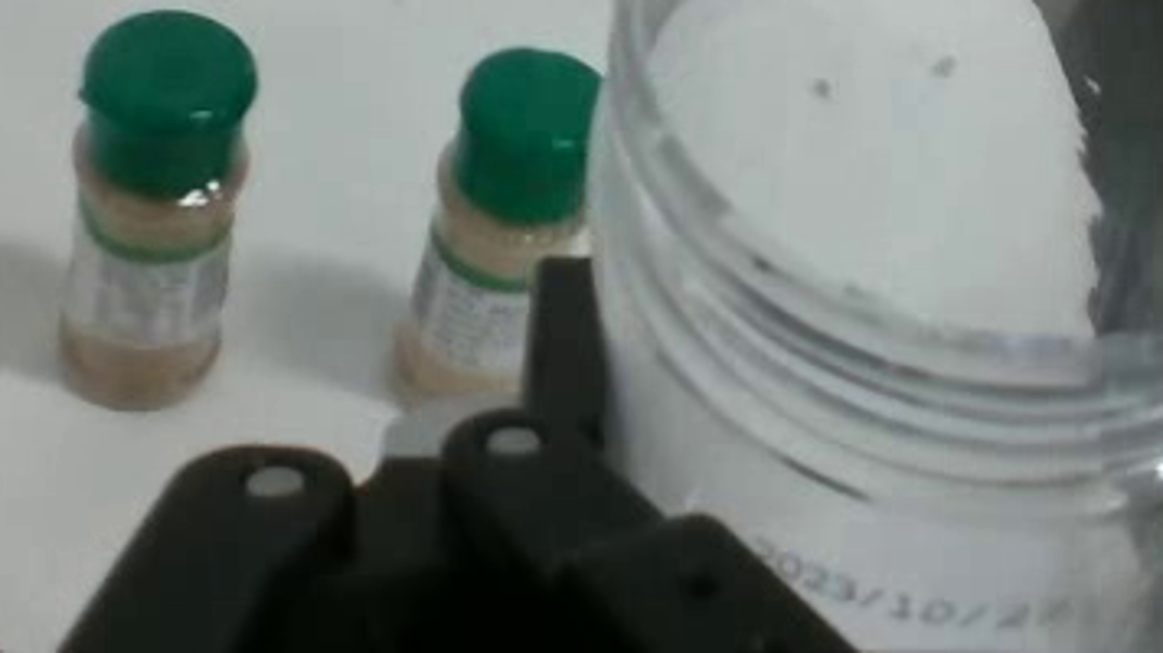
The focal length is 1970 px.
Toward which side of the image, left or right, must the jar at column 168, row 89 move to be horizontally centred?
Right.
width of the jar more than 64 millimeters?
No.
